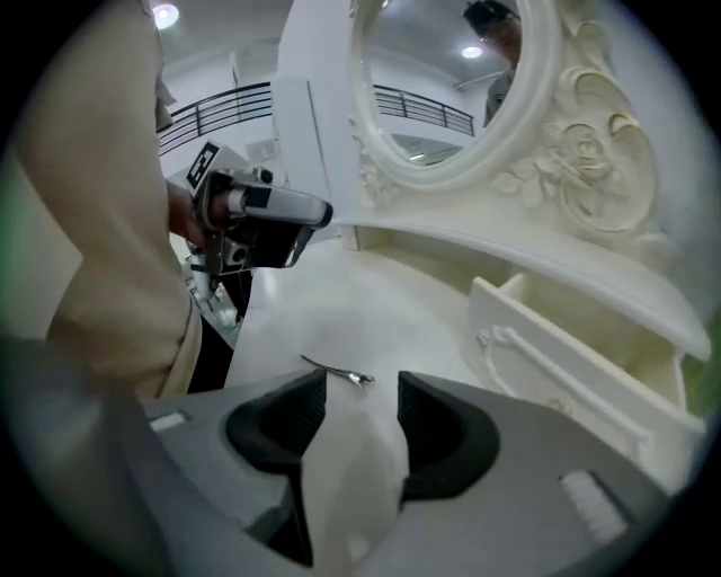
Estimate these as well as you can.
1. Which is closer: the surface at (435, 242), the surface at (328, 209)?
Options: the surface at (435, 242) | the surface at (328, 209)
the surface at (328, 209)
2. What's the camera-distance offset of the surface at (371, 310) beyond the surface at (505, 310)?
Options: 461mm | 307mm | 136mm | 204mm
136mm
3. How far is the surface at (231, 158) from me, looking through this camera?
Options: 547mm | 133mm | 66mm | 270mm
133mm
4. If you stretched a string from the surface at (231, 158) straight to the surface at (328, 209), how long would it be?
Options: 72mm | 138mm | 37mm | 265mm
138mm
5. Estimate the camera's range to the surface at (464, 230).
Options: 168mm | 86mm | 329mm | 44mm
168mm
6. Quick one: depth of the surface at (367, 206)?
Options: 253mm | 368mm | 535mm | 174mm
535mm
